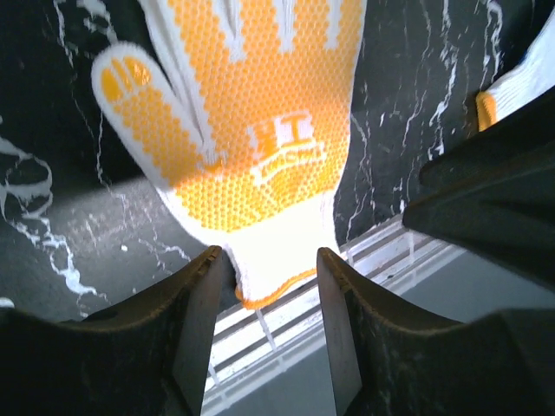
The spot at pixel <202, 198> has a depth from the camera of 18.6 cm.
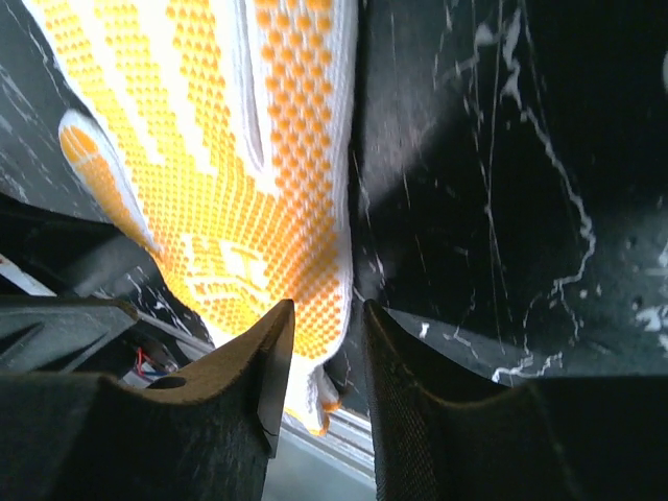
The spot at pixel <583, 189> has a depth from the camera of 8.6 cm.
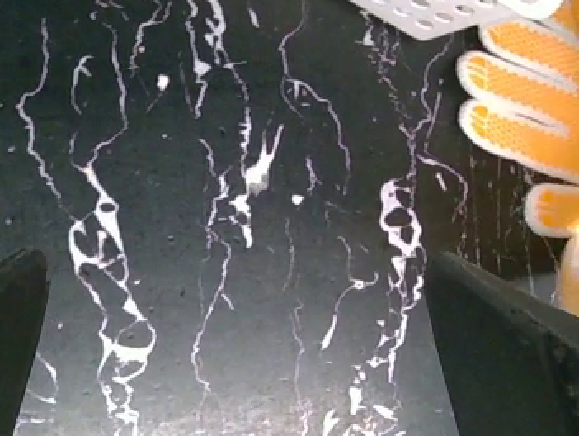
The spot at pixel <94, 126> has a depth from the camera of 29.4 cm.
